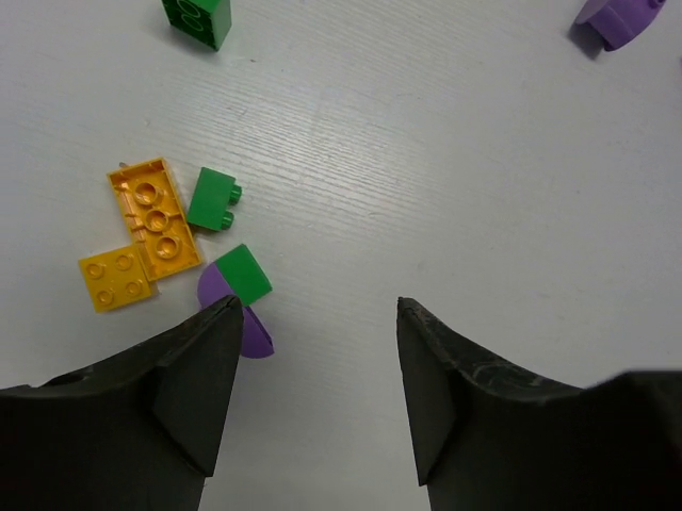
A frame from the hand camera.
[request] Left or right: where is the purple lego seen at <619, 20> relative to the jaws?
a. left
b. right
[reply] b.
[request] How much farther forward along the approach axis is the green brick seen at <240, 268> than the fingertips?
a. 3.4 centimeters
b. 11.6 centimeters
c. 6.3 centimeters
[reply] c.
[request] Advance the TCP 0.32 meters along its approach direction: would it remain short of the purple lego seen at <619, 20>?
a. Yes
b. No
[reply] b.
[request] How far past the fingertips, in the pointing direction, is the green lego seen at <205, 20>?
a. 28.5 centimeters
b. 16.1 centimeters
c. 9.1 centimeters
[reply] b.
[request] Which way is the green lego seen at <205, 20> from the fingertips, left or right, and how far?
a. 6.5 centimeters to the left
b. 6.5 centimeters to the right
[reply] a.
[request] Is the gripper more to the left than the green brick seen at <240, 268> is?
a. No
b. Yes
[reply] a.
